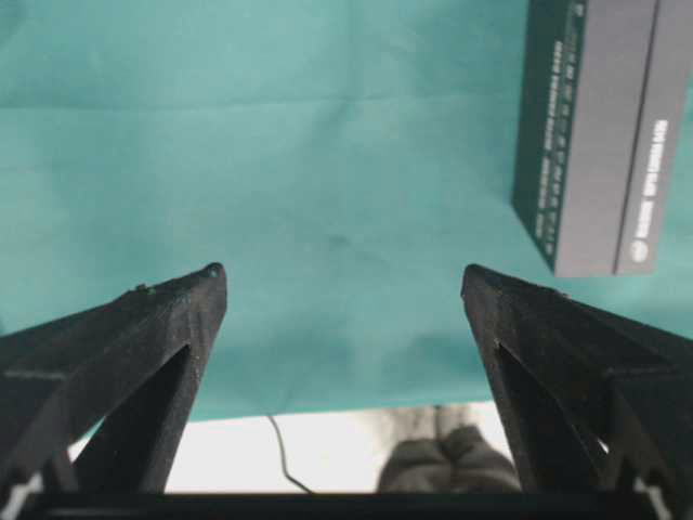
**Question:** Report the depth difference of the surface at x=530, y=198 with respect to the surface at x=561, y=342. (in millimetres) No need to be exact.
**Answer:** 287 mm

